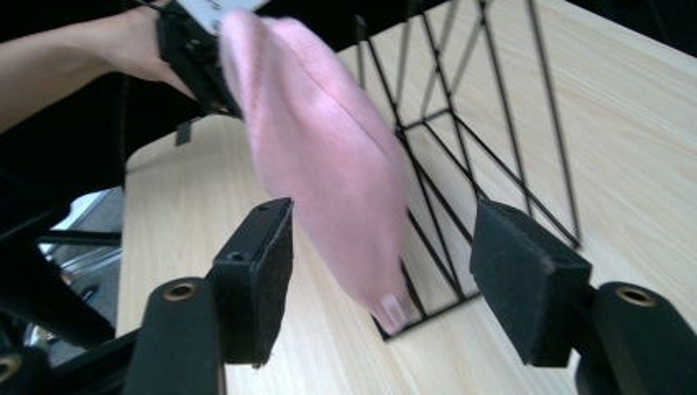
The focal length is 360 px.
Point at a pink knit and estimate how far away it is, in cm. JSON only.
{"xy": [323, 142], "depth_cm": 16.8}
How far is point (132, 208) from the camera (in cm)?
42.2
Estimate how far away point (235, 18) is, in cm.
16.3
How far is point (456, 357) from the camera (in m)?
0.242
